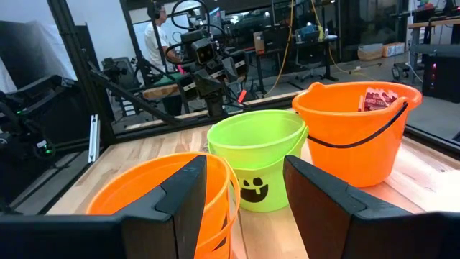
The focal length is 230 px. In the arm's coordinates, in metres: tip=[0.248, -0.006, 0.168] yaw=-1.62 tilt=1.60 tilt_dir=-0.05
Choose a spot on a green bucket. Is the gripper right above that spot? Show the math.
Green bucket: at (254, 137)
Going straight down, the gripper lands: below the image
Gap right in the image ~ 0.015 m
Gap up in the image ~ 0.300 m
Image right, in the arm's axes = (cos(yaw), sin(yaw)) = (cos(-1.62), sin(-1.62)) = (-0.049, -0.999)
Image up, in the arm's axes = (-sin(yaw), cos(yaw)) = (0.999, -0.049)
Move = gap right * image right + gap up * image up = 0.015 * (-0.049, -0.999) + 0.300 * (0.999, -0.049) = (0.299, -0.030) m
Target = tip + move = (0.248, -0.006) + (0.299, -0.030) = (0.547, -0.036) m
Length of the move = sqrt(0.299**2 + (-0.030)**2) = 0.301 m
Lined up (within 0.02 m)? 0.301 >= 0.02, so no
